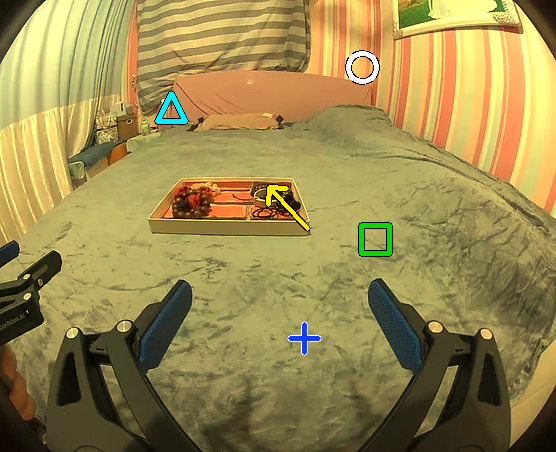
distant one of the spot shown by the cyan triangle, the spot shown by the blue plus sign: spot shown by the cyan triangle
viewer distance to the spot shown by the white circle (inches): 67.6
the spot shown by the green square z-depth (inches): 16.4
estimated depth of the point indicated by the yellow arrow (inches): 21.2
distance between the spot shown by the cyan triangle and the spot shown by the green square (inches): 90.0
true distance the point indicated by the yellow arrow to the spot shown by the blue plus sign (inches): 15.0
